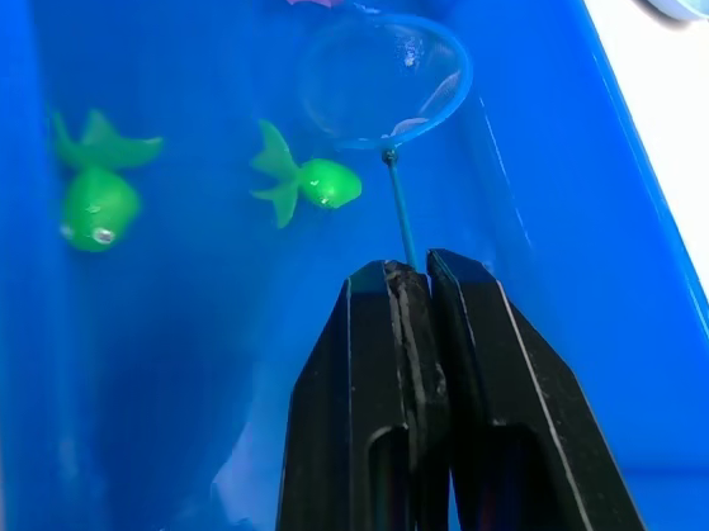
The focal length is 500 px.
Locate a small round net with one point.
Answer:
(386,79)

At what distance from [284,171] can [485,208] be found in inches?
3.66

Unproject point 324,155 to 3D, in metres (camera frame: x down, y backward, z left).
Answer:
(-0.039, -0.178, 0.011)

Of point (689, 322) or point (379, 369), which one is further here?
point (689, 322)

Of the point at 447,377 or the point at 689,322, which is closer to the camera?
the point at 447,377

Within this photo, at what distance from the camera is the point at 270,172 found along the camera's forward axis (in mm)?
167

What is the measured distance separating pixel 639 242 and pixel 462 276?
12.6 centimetres

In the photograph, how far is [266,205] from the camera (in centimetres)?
16.2

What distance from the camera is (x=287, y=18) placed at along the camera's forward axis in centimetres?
19.1

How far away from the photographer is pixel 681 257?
159mm

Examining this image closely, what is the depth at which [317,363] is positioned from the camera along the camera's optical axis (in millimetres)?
65

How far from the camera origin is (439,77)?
170mm

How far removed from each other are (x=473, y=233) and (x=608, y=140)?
0.063 m

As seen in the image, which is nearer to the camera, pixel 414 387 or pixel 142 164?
pixel 414 387

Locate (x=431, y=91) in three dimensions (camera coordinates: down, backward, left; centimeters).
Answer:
(-6.0, -17.0, -2.7)

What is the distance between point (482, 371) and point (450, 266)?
22 mm

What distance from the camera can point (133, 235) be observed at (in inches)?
5.35

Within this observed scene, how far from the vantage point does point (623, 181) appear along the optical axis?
17.0 cm
